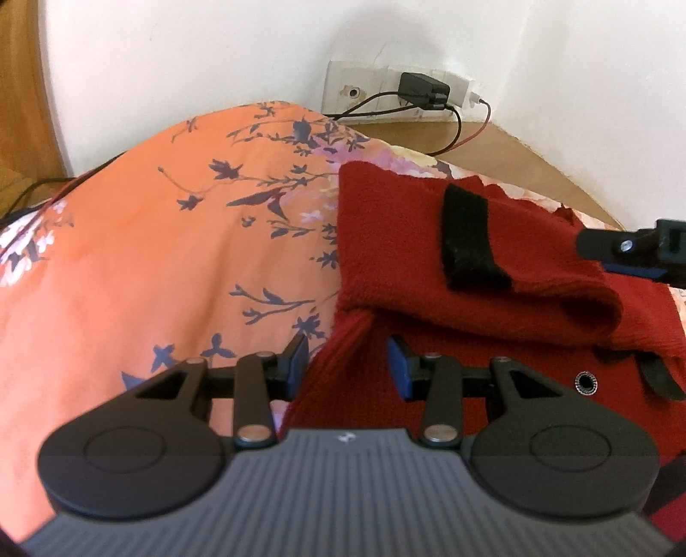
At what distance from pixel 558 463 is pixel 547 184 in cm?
57.3

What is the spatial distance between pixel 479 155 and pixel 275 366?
1.626 ft

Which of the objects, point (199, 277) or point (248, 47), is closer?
point (199, 277)

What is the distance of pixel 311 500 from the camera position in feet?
0.137

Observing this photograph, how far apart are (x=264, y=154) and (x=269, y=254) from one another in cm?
12.8

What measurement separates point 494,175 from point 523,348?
0.332 meters

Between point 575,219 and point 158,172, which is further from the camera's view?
point 575,219

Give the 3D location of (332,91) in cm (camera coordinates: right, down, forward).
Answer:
(-1.9, -23.8, 38.4)

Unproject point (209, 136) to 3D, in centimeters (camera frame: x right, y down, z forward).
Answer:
(-14.3, -13.5, 28.9)

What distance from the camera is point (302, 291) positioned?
21.8 cm

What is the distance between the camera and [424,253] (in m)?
0.219

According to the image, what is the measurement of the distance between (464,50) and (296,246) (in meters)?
0.479

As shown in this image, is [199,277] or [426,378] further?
[199,277]

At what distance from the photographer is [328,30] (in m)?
0.316

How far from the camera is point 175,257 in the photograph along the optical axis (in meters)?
0.215

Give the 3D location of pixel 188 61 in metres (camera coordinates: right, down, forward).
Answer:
(-0.172, -0.222, 0.259)

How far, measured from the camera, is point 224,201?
26.3 cm

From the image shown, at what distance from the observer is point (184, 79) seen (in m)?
0.272

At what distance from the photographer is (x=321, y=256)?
0.243 m

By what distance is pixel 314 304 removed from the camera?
212 mm

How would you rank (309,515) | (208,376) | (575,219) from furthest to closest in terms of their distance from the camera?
(575,219)
(208,376)
(309,515)

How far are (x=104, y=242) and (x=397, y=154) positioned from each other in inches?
12.62

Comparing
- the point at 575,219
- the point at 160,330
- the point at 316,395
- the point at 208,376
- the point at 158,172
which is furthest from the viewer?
the point at 575,219
